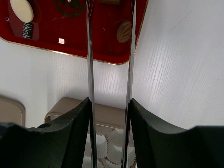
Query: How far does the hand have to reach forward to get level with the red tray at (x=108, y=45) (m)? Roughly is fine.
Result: 0.12m.
